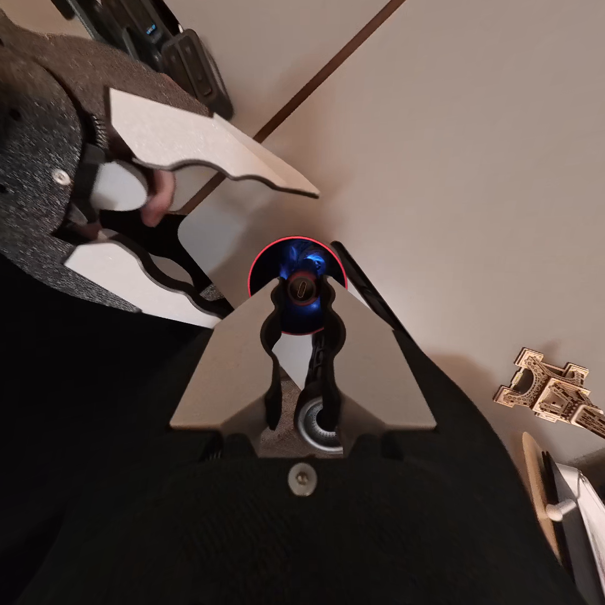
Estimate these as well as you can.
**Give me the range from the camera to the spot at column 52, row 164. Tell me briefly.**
Somewhere near 10.7 centimeters.

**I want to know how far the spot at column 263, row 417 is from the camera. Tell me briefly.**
It's roughly 7.2 centimeters from the lens.

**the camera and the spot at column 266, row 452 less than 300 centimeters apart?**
yes

